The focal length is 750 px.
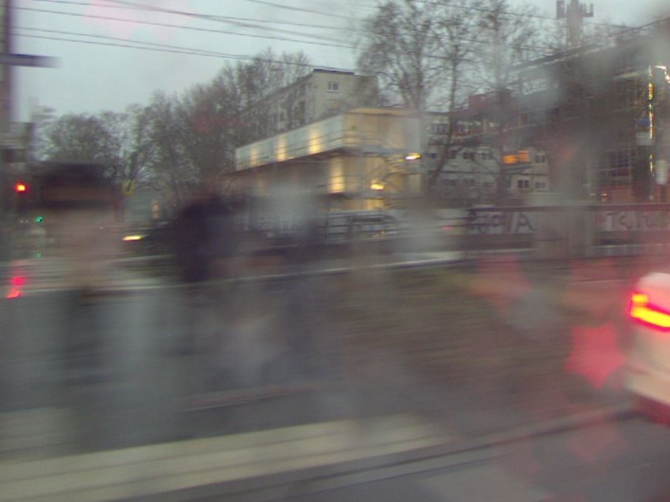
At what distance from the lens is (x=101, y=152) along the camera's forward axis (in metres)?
6.52

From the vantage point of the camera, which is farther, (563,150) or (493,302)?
(563,150)

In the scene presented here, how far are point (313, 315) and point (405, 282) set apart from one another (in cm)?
646

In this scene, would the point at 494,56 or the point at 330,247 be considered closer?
the point at 330,247

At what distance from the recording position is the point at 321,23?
12.5 m

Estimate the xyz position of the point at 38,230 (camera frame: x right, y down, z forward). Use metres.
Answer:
(-2.34, -0.17, 6.42)

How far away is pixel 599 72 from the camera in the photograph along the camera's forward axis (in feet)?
202

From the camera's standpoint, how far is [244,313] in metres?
5.75

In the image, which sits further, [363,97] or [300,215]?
[363,97]

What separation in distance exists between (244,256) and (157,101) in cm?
2231

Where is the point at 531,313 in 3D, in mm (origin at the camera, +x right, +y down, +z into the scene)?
(2408, 742, 9078)

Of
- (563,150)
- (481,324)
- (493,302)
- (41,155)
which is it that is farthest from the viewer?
(563,150)

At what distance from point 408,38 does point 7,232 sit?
8353 mm

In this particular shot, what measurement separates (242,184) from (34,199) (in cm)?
187

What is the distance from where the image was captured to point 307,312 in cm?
602

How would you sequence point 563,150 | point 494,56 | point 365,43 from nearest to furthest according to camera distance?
point 365,43
point 563,150
point 494,56

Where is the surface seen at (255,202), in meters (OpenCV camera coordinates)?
(-0.60, -0.37, 5.93)

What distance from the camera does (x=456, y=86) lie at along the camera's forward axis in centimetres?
6287

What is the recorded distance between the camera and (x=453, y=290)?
11422mm

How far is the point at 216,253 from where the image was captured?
5538mm

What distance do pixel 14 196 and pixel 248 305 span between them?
7.16 feet

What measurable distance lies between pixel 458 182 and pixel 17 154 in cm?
6630

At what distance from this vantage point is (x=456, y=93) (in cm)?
6258
